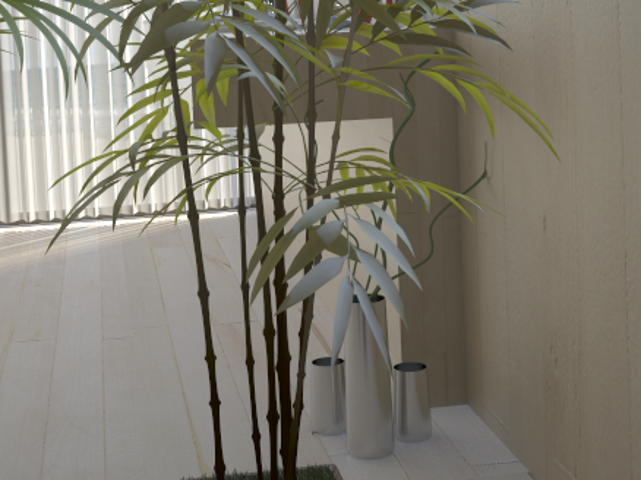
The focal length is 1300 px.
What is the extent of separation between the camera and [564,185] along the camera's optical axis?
2.03m

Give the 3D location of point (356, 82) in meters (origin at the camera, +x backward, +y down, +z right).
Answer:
(-1.26, -0.15, 0.04)

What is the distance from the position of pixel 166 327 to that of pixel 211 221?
155cm

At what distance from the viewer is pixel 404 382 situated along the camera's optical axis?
249 cm

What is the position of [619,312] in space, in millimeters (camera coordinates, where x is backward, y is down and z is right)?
(-1861, 101, 424)

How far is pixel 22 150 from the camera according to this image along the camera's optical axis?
4.90 m

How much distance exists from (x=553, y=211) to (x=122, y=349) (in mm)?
1476

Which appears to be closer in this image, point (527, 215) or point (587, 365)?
point (587, 365)

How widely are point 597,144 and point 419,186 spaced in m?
0.42

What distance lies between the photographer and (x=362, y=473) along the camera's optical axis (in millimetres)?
2372

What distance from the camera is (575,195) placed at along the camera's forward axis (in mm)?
1988

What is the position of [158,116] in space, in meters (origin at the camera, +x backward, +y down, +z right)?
(-1.63, -0.16, -0.20)

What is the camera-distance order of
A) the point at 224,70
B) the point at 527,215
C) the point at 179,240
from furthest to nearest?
the point at 179,240 > the point at 527,215 > the point at 224,70

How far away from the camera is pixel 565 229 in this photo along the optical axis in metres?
2.05

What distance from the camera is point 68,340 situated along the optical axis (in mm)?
3352

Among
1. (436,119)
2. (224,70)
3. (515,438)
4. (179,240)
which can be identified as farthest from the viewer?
(179,240)

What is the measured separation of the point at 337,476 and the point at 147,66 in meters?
3.28

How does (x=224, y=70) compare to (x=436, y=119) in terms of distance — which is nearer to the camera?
(x=224, y=70)

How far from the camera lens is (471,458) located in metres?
2.42

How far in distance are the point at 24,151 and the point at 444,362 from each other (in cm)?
265

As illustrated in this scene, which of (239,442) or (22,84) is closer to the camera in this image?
(239,442)

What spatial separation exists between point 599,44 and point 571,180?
25 cm

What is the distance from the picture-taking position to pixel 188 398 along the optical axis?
2837mm
